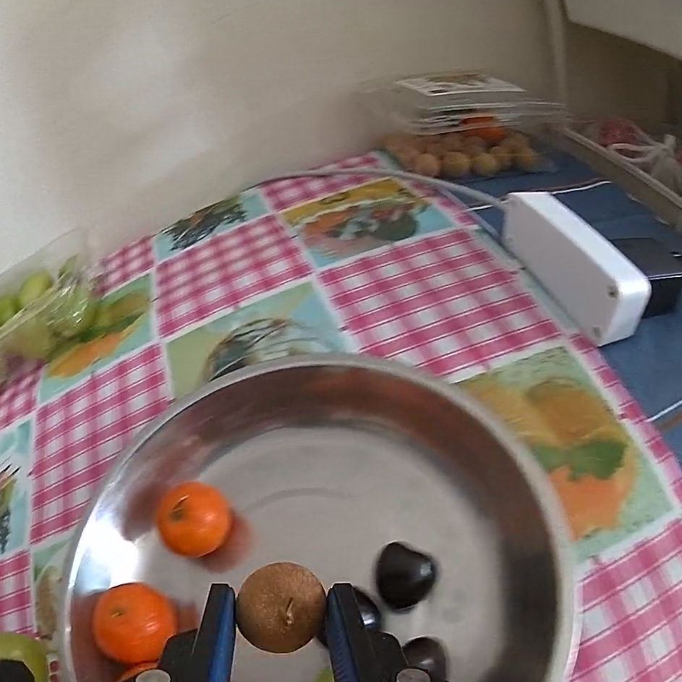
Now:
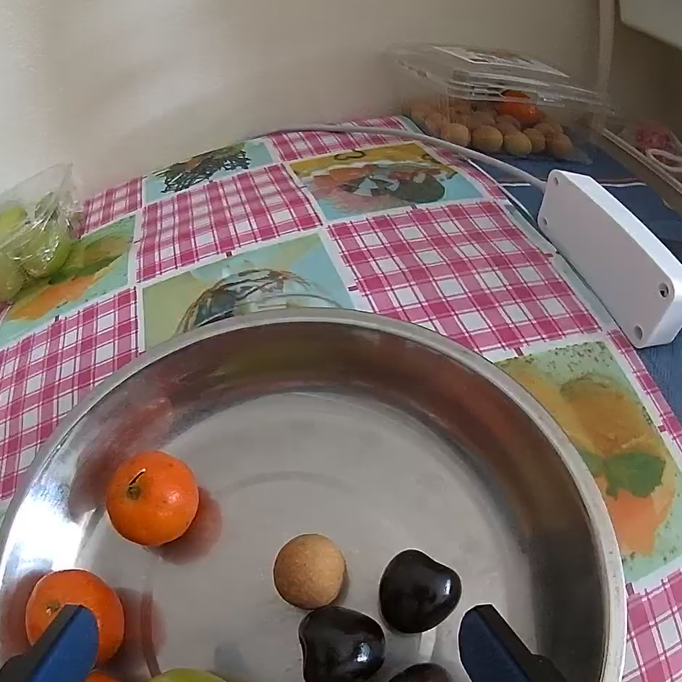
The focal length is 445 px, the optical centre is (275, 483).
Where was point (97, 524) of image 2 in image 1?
[148, 544]
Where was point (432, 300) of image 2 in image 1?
[412, 330]
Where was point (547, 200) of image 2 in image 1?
[509, 220]
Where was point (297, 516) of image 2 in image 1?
[309, 523]
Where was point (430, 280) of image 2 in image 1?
[410, 312]
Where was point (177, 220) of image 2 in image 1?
[188, 276]
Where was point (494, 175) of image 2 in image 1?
[463, 200]
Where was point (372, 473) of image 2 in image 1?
[366, 484]
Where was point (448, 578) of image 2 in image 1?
[425, 562]
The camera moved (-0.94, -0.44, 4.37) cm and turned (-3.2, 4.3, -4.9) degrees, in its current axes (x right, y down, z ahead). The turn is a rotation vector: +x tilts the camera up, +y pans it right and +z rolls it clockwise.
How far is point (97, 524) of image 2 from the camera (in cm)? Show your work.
Same point in image 1: (148, 544)
Lens distortion: too large to triangulate
Estimated depth ≈ 18.6 cm
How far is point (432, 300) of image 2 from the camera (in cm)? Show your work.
Same point in image 1: (412, 330)
Lens distortion: too large to triangulate
Estimated depth ≈ 20.6 cm
